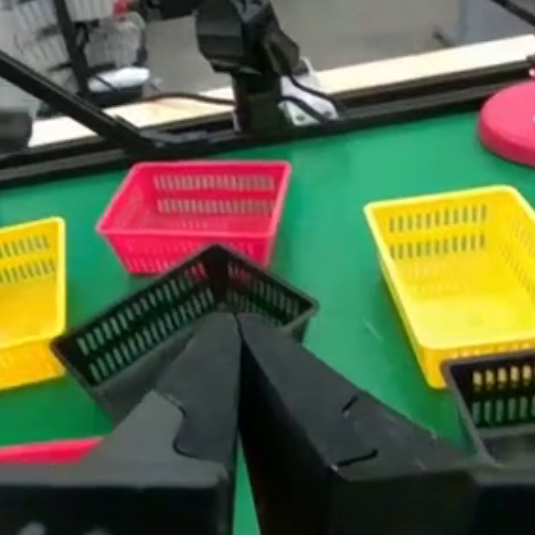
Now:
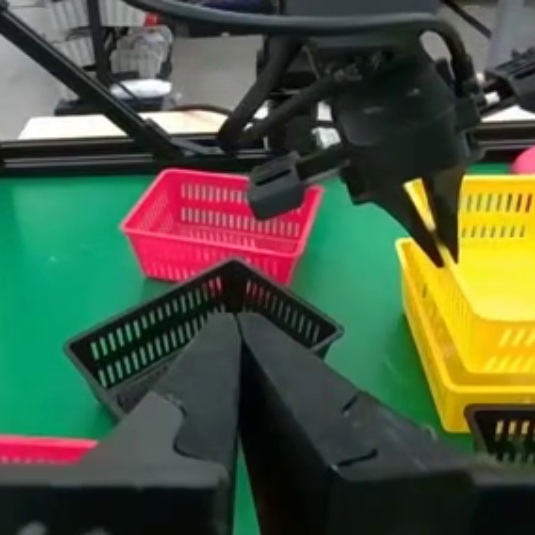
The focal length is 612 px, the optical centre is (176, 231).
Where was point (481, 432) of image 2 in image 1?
[457, 385]
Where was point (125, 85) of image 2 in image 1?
[103, 78]
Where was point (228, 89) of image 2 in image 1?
[205, 68]
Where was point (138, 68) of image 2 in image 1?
[113, 59]
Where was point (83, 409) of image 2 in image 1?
[79, 410]
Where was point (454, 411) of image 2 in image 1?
[432, 367]
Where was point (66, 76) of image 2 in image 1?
[28, 84]
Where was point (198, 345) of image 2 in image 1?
on the gripper
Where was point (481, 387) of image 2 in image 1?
[456, 341]
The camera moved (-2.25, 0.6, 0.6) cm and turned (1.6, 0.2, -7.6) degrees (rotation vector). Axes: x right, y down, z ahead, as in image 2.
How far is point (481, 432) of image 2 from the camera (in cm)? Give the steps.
In image 1: (457, 385)
Lens distortion: small
With the camera's turn undone = (457, 385) rotated by (-1.6, -0.2, 7.6) degrees = (433, 439)
Parallax in x = 433 - 481 = -48 px
Pixels from centre = 433 - 176 = 257 px
Depth = (focal length * move right - pixels from centre * move ahead) / parallax = (612 * (-2.25) - 257 * 0.6) / (-48) = (-1377 - 154.2) / (-48) = -1531.2 / (-48) = 31.9 cm
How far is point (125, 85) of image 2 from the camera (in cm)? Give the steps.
In image 1: (103, 78)
Lens distortion: small
With the camera's turn undone = (103, 78) rotated by (-1.6, -0.2, 7.6) degrees = (121, 88)
Parallax in x = 121 - 125 = -4 px, too small to triangulate
Depth by eye ≈ 267.8 cm
